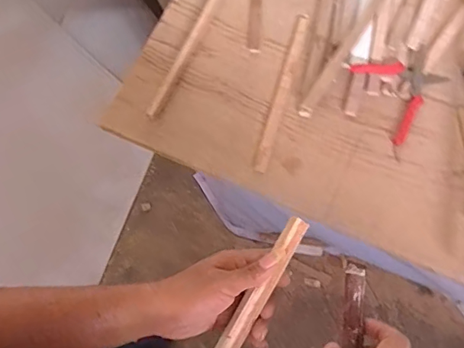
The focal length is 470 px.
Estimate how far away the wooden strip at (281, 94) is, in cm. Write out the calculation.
Edge pixels: (306, 15), (257, 172)
Real span parallel to the image plane ≈ 29.8 cm
Apparent span = sqrt((306 - 257)^2 + (172 - 15)^2) = 164 px
Depth = focal length * real span / apparent span = 470 * 29.8 / 164 = 85.4 cm
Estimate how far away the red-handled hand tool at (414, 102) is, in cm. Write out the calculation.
Edge pixels: (350, 63), (400, 147)
Real span parallel to the image plane ≈ 17.1 cm
Apparent span = sqrt((400 - 350)^2 + (147 - 63)^2) = 98 px
Depth = focal length * real span / apparent span = 470 * 17.1 / 98 = 82.0 cm
